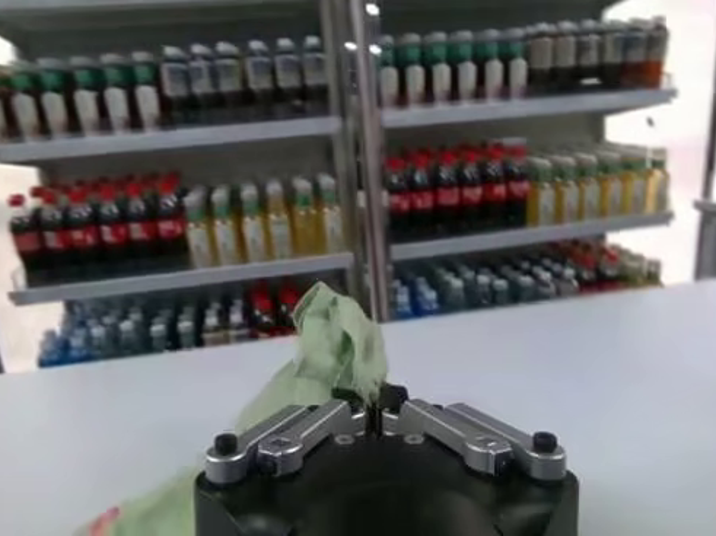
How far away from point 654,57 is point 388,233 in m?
0.925

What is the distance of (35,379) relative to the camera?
1.748 feet

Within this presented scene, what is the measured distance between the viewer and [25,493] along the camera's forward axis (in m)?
0.356

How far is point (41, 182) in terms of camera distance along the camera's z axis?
4.732ft

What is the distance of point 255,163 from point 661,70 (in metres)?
1.216

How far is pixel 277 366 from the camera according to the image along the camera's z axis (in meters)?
0.533

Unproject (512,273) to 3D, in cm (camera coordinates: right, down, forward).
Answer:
(47.8, 1.6, 151.2)

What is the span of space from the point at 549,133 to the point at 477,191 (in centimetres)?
55.3

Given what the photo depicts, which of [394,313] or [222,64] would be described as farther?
[394,313]

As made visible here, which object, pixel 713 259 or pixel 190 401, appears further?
pixel 713 259

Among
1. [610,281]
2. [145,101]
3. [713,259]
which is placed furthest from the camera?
[610,281]

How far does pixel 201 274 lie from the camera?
4.041 ft

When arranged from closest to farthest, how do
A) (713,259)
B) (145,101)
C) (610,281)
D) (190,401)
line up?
(190,401)
(145,101)
(713,259)
(610,281)

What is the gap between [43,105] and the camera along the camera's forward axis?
113.3 centimetres

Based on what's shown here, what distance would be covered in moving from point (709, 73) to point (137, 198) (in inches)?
86.99

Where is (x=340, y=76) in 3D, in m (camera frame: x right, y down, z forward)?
(-0.046, -0.487, 1.229)

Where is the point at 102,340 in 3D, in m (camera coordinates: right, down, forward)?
(-0.675, 0.190, 1.237)

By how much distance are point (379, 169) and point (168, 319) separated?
0.731 m

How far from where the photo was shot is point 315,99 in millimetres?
1269

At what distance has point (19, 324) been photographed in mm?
1688

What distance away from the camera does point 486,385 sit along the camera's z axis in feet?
1.536

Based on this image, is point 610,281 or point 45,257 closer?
point 45,257

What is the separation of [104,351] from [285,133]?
2.455ft
